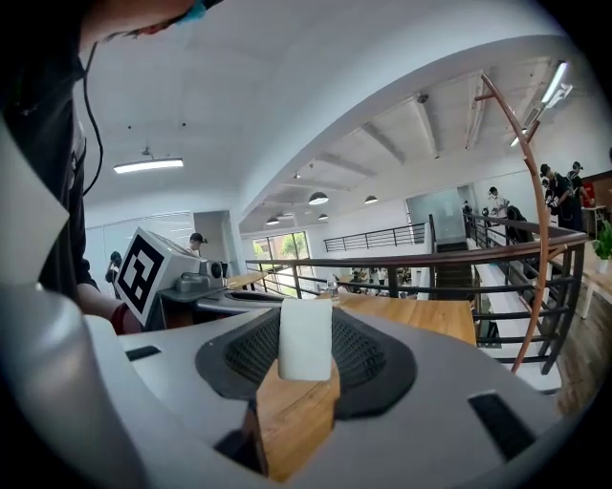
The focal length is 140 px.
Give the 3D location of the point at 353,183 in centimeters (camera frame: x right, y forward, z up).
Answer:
(183.7, 531.5, 221.7)

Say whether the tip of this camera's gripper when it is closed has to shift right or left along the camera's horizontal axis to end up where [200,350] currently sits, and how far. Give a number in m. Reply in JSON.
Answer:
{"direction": "left", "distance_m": 0.041}

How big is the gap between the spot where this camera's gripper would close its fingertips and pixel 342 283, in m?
1.227

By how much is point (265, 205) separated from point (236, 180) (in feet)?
7.535

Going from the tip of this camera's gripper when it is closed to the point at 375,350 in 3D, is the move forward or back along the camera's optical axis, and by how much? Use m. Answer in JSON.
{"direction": "back", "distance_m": 0.048}

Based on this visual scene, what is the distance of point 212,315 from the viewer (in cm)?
10.3

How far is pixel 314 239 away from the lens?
21.843 ft

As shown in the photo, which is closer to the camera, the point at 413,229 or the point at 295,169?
the point at 295,169

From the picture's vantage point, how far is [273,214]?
561.2cm

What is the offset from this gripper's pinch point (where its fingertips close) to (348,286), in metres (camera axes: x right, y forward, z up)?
(0.373, 1.093, -0.349)

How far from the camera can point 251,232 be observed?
5194mm

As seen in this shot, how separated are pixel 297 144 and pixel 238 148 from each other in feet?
7.138

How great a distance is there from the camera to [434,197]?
387.0cm

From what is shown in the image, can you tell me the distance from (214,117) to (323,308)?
9.949 ft

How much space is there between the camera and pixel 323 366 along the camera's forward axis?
3.48 inches

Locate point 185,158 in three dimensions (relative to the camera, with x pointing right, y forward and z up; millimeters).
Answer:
(-2547, 2244, 1724)

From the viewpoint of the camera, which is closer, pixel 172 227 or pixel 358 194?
pixel 172 227

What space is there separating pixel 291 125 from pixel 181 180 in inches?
103.71

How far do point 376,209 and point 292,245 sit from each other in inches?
151.40

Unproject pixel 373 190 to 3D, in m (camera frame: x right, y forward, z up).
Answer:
(2.617, 5.197, 1.946)

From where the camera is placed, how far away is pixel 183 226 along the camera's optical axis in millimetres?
2426

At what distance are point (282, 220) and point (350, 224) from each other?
9.558ft

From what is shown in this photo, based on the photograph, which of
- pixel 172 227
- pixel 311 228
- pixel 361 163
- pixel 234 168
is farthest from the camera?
pixel 311 228

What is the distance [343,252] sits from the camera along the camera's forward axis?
6.438 metres

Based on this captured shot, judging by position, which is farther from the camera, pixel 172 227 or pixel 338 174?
pixel 338 174

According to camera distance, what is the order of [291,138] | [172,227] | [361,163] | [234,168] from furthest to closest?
[361,163], [234,168], [172,227], [291,138]

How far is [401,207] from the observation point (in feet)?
15.155
